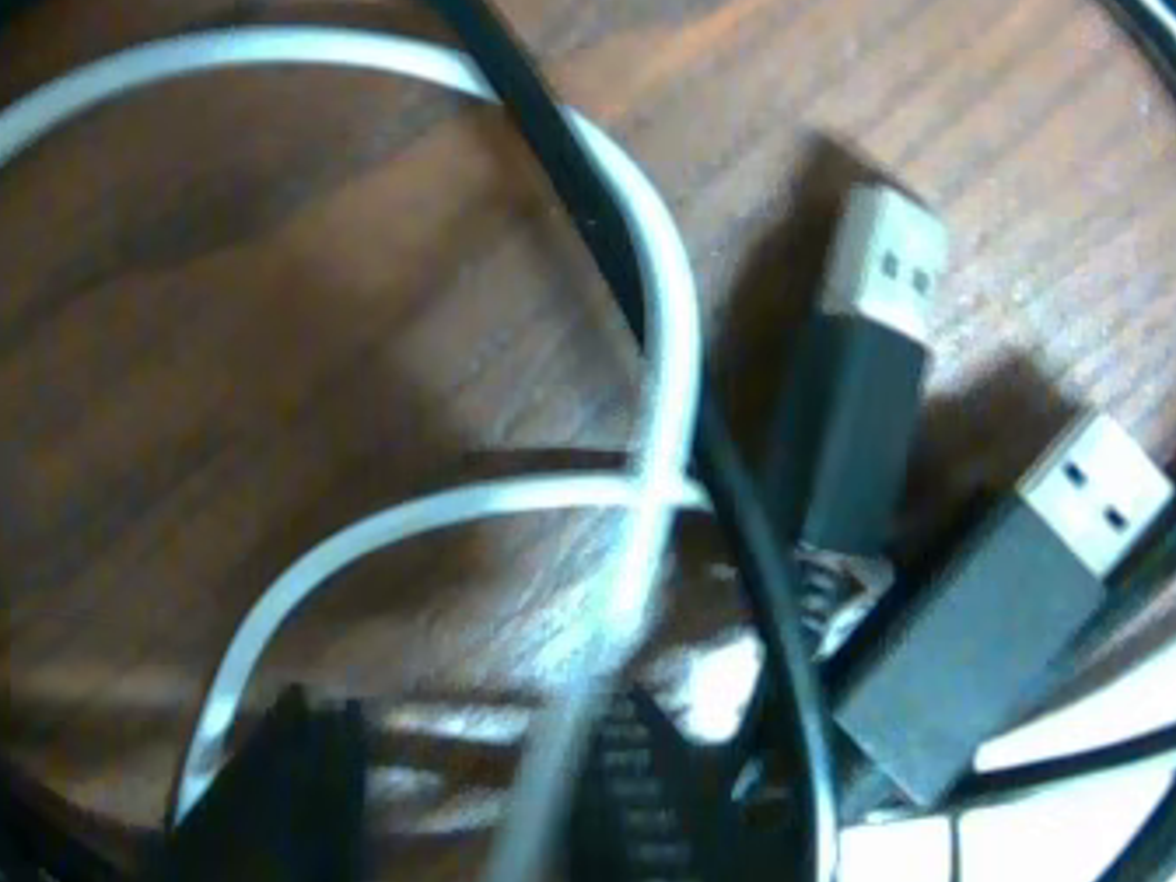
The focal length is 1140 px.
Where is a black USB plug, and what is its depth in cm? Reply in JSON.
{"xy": [936, 677], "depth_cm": 10.7}
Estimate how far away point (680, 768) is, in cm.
7.6
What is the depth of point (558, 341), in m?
0.112
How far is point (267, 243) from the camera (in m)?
0.109
